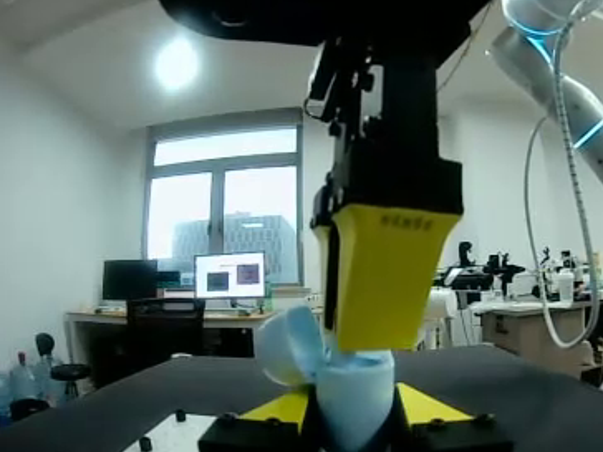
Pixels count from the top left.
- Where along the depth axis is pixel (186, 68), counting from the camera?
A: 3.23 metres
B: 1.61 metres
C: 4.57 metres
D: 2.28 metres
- D
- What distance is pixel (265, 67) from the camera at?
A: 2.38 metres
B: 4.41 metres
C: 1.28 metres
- A
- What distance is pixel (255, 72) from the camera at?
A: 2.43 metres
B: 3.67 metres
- A
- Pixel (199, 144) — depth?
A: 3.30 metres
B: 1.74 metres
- A
